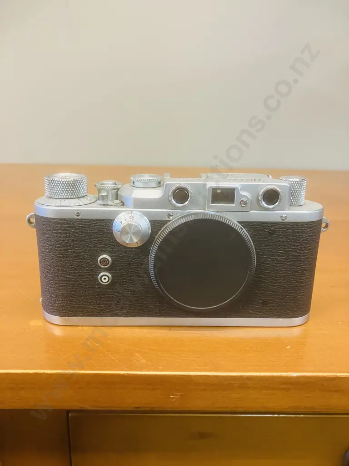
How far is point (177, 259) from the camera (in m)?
0.159
